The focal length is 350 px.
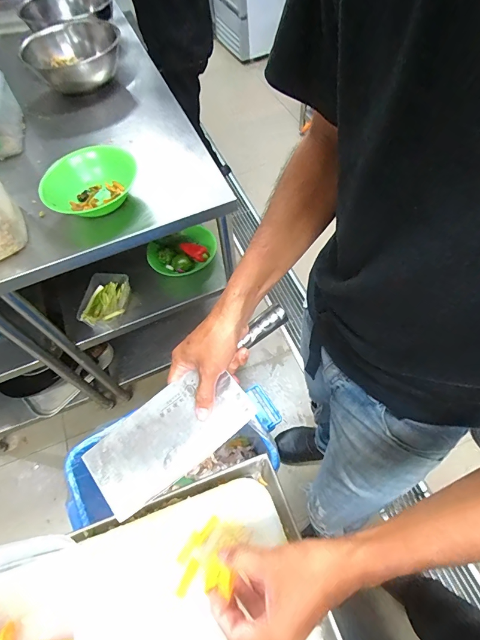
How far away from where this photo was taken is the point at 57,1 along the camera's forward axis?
1183mm

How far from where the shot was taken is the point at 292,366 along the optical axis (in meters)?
1.491

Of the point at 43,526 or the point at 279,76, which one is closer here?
the point at 279,76

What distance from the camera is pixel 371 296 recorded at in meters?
0.371

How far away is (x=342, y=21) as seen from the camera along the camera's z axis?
266 mm

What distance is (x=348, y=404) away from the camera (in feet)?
1.936

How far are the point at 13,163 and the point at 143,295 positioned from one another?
1.586ft

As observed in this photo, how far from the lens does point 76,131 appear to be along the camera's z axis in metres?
1.050

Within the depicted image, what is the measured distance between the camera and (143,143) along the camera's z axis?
3.279 ft

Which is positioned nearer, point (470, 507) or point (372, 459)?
point (470, 507)

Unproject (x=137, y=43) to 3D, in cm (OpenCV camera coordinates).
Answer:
(-35.9, -97.1, 124.7)

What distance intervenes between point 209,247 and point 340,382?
2.179ft

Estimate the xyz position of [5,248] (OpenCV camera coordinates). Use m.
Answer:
(-0.491, -0.149, 0.741)

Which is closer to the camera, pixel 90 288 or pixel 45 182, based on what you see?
pixel 45 182

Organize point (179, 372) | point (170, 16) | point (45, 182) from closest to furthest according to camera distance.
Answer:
point (179, 372) < point (45, 182) < point (170, 16)

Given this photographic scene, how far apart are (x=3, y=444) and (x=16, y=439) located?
0.043 m

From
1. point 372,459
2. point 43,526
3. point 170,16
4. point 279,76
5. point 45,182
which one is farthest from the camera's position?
point 43,526

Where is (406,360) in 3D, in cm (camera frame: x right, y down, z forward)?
(17.6, 4.3, 37.6)

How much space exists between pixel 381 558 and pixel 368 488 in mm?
309

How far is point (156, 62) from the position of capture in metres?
1.122

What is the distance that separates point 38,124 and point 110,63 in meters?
0.286

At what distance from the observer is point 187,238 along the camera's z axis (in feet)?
3.606

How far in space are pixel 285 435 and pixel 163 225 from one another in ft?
2.941
